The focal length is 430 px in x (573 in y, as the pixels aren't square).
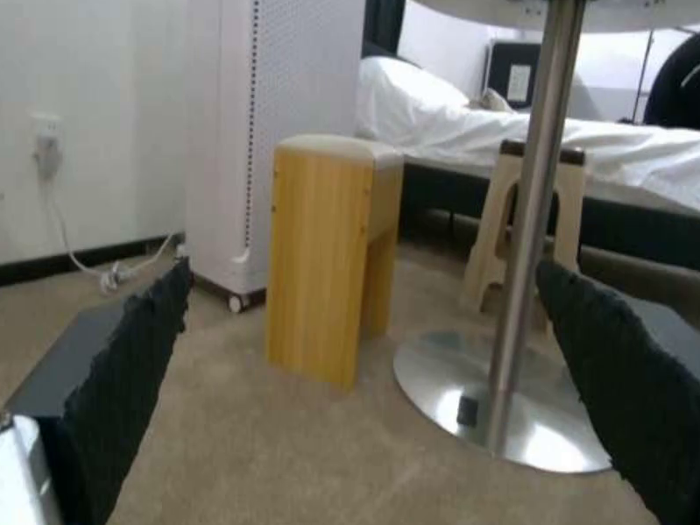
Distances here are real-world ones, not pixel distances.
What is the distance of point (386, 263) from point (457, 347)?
296mm

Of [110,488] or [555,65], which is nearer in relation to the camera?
[110,488]

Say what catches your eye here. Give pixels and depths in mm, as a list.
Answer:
- wood stool (330, 250): 975 mm

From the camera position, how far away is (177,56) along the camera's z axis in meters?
1.633

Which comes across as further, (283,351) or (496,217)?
(496,217)

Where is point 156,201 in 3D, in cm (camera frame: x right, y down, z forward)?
(-77.2, -18.3, 166.3)

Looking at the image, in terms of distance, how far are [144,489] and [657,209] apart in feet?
6.289

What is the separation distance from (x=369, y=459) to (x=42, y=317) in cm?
92.4

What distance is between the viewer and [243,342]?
1.146m

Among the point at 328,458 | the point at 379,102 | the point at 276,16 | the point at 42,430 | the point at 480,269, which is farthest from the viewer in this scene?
the point at 379,102

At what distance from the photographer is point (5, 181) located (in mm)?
1219

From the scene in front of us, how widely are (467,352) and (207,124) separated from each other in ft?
3.086

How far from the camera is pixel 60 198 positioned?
1358mm

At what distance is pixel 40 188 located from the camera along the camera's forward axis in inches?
51.19

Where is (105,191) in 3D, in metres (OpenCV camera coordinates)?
(-0.876, -0.190, 1.483)

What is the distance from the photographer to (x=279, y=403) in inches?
36.71

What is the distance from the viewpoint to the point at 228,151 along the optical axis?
48.56 inches

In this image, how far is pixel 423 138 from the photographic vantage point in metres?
2.347
